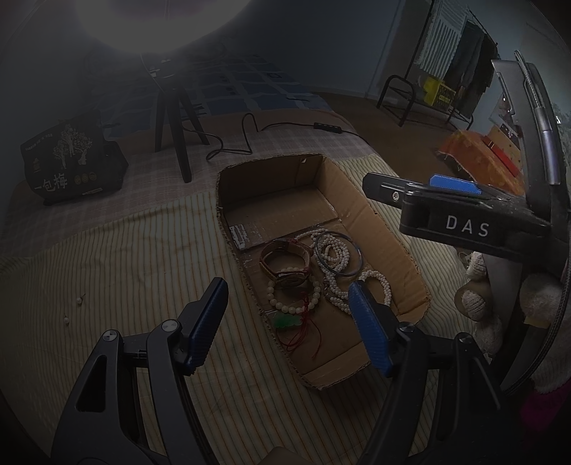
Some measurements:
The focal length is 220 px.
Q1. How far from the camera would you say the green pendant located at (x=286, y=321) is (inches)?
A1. 8.6 in.

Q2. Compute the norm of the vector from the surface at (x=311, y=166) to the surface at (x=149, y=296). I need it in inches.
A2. 11.4 in.

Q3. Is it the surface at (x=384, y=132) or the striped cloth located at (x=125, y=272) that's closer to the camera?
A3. The striped cloth located at (x=125, y=272).

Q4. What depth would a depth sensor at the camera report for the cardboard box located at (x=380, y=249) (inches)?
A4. 10.5 in.

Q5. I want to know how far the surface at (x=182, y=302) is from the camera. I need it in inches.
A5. 8.6 in.

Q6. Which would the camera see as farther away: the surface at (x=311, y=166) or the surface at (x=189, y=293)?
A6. The surface at (x=311, y=166).

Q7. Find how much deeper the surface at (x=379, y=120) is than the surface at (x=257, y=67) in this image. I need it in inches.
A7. 24.2 in.

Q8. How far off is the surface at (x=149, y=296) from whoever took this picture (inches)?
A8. 8.4 in.

